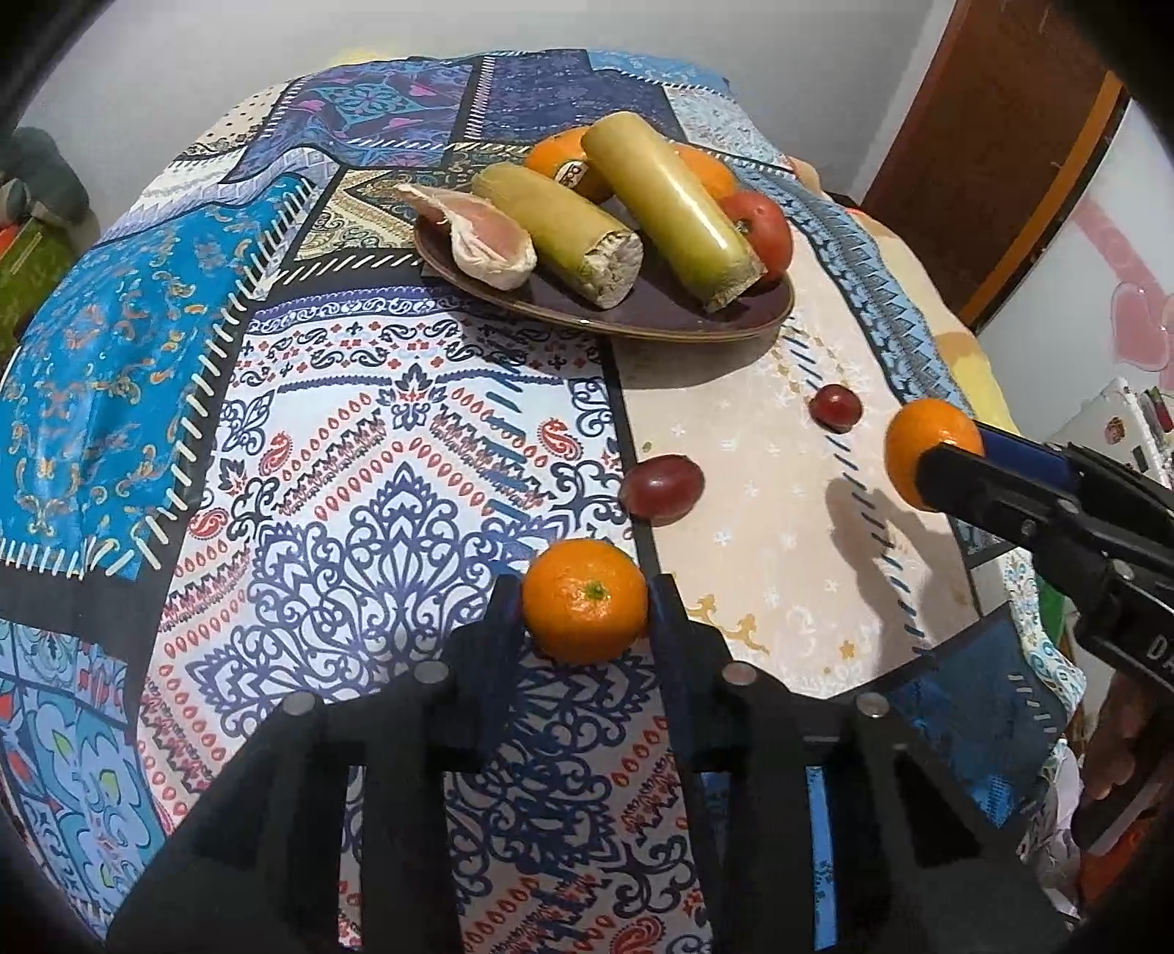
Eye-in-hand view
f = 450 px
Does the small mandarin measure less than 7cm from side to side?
Yes.
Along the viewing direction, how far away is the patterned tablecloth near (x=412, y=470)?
About 14.3cm.
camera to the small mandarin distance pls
That's 10.4cm.
